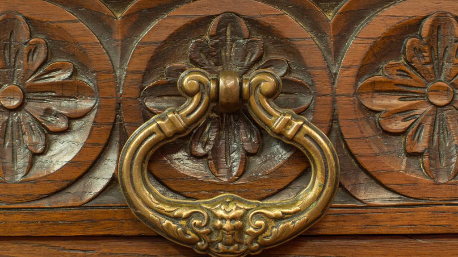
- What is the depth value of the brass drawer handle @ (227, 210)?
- 34.7 cm
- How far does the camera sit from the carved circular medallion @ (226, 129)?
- 35.7 cm
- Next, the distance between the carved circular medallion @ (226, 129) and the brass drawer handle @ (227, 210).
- 3.3 cm
